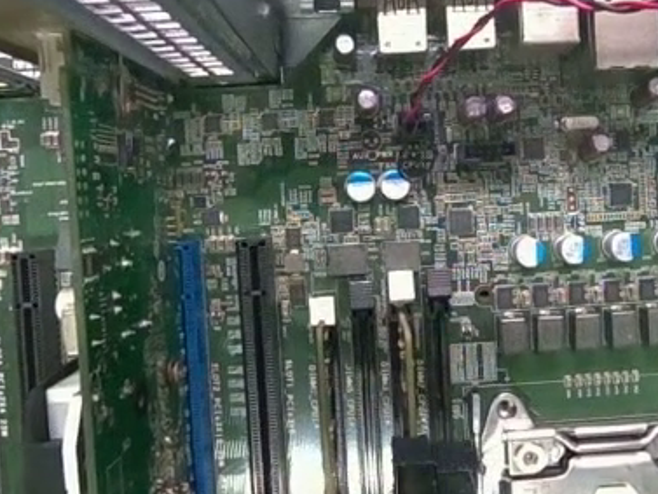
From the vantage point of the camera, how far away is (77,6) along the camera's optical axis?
112 mm

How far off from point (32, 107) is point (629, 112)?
0.554 feet

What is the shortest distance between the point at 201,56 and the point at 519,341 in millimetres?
111

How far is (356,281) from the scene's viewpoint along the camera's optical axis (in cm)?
17.9

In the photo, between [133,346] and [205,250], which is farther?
[205,250]

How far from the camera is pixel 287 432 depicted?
0.656 ft

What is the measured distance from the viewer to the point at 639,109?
0.188 m

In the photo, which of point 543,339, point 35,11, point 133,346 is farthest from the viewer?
point 543,339

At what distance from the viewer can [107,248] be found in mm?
139

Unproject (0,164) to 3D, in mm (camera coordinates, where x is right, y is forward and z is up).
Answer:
(-92, 200, 23)

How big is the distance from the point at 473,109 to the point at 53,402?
120 mm

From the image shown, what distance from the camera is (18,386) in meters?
0.205

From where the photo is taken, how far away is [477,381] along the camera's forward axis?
19.7 centimetres

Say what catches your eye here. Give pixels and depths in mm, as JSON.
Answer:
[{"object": "CPU socket", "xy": [616, 447], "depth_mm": 191}]

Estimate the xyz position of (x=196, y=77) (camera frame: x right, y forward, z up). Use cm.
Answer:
(-3.5, 18.3, 4.5)

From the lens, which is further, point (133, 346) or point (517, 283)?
point (517, 283)

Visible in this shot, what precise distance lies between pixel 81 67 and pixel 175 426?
0.091m

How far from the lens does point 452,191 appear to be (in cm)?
19.3
